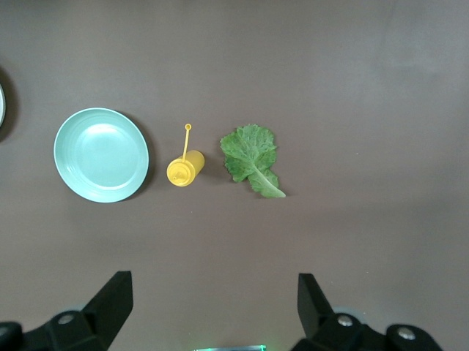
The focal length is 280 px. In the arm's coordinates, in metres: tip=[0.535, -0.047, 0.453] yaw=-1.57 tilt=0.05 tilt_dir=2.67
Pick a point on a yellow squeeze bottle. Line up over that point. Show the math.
Yellow squeeze bottle: at (183, 170)
Spot straight below the gripper: (233, 170)
Gap right in the image ≈ -0.079 m
Gap up in the image ≈ 0.023 m
Image right, in the arm's axes = (cos(yaw), sin(yaw)) = (cos(-1.57), sin(-1.57)) = (0.001, -1.000)
Image up, in the arm's axes = (-sin(yaw), cos(yaw)) = (1.000, 0.001)
Move = gap right * image right + gap up * image up = -0.079 * (0.001, -1.000) + 0.023 * (1.000, 0.001) = (0.023, 0.079) m
Goal = tip + move = (0.535, -0.047) + (0.023, 0.079) = (0.558, 0.032) m
Distance to move = sqrt(0.023^2 + 0.079^2) = 0.082 m
Lined up already (within 0.02 m)? 0.082 >= 0.02, so no
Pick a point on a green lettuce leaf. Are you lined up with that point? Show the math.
Green lettuce leaf: at (248, 148)
Spot straight below the gripper: (233, 170)
Gap right in the image ≈ 0.030 m
Gap up in the image ≈ 0.049 m
Image right, in the arm's axes = (cos(yaw), sin(yaw)) = (cos(-1.57), sin(-1.57)) = (0.001, -1.000)
Image up, in the arm's axes = (-sin(yaw), cos(yaw)) = (1.000, 0.001)
Move = gap right * image right + gap up * image up = 0.030 * (0.001, -1.000) + 0.049 * (1.000, 0.001) = (0.049, -0.030) m
Goal = tip + move = (0.535, -0.047) + (0.049, -0.030) = (0.584, -0.077) m
Distance to move = sqrt(0.049^2 + (-0.030)^2) = 0.057 m
Lined up (within 0.02 m)? 0.057 >= 0.02, so no
